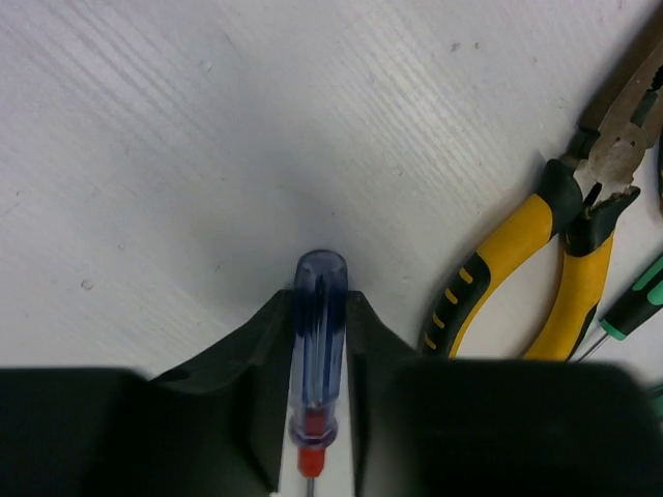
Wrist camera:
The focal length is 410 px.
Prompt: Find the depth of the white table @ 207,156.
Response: Around 0.124 meters.

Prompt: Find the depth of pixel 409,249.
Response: Around 0.143 meters.

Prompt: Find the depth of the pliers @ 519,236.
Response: Around 0.132 meters.

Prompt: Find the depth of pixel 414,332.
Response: Around 0.159 meters.

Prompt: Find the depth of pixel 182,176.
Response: Around 0.126 meters.

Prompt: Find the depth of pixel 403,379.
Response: Around 0.041 meters.

